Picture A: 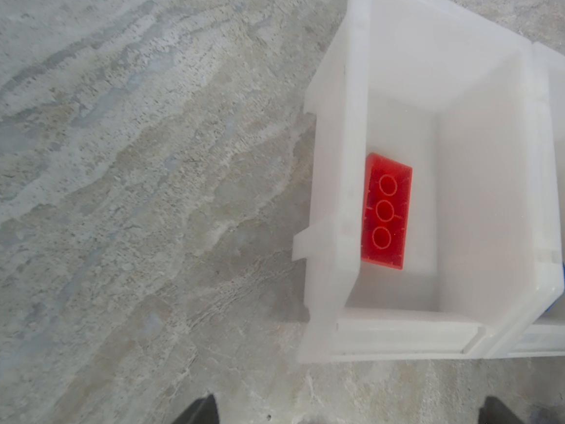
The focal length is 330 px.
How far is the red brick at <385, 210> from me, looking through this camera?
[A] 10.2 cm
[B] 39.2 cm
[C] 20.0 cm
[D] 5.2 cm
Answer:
[C] 20.0 cm
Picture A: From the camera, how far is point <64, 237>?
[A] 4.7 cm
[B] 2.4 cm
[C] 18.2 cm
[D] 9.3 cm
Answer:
[C] 18.2 cm
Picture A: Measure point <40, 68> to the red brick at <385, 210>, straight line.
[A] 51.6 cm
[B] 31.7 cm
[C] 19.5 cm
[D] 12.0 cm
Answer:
[C] 19.5 cm
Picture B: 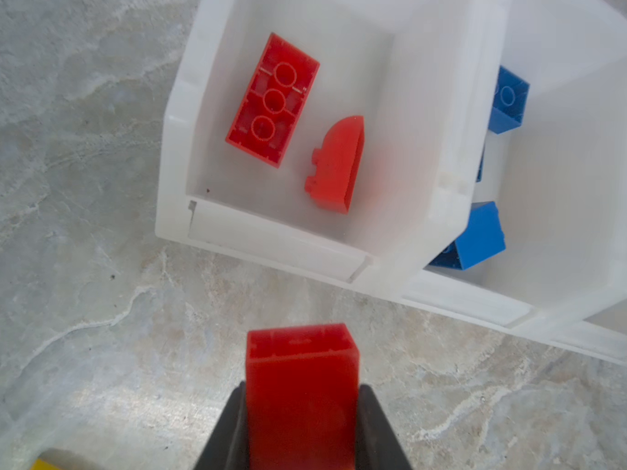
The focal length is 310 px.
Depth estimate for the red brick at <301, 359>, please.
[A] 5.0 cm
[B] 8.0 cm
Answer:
[B] 8.0 cm
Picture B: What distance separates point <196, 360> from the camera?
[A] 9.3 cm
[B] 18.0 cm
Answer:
[B] 18.0 cm
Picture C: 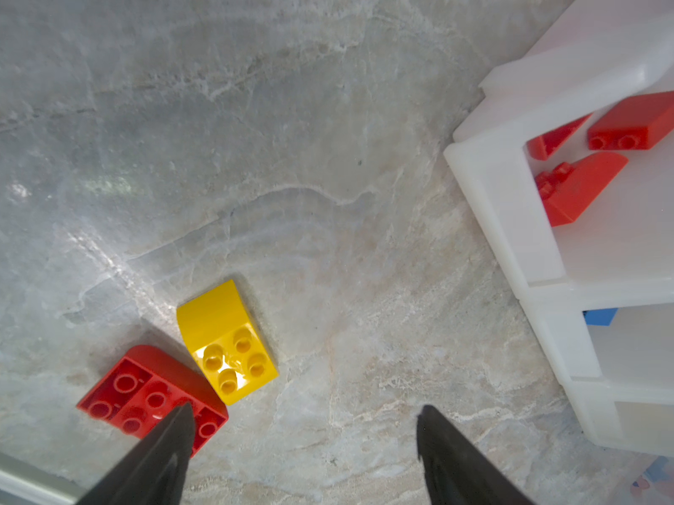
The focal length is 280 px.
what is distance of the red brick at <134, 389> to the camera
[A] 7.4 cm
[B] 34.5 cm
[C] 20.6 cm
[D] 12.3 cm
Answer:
[D] 12.3 cm
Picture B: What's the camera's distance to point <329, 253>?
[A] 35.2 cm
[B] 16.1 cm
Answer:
[B] 16.1 cm
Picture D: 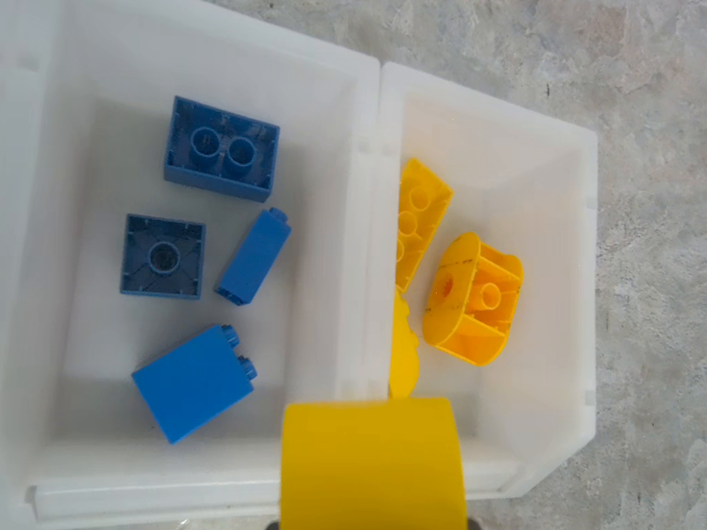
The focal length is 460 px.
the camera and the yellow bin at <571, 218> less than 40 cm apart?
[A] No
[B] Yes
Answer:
[B] Yes
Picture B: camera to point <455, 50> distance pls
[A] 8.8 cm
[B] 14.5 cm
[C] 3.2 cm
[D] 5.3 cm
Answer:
[B] 14.5 cm
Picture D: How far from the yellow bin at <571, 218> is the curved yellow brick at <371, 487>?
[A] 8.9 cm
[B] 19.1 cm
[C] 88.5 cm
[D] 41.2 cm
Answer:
[B] 19.1 cm
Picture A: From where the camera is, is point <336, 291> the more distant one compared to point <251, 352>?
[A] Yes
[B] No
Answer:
[B] No
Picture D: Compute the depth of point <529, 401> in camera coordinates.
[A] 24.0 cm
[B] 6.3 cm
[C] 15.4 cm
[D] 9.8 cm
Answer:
[A] 24.0 cm
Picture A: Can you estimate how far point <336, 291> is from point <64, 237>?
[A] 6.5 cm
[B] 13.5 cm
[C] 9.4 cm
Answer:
[B] 13.5 cm
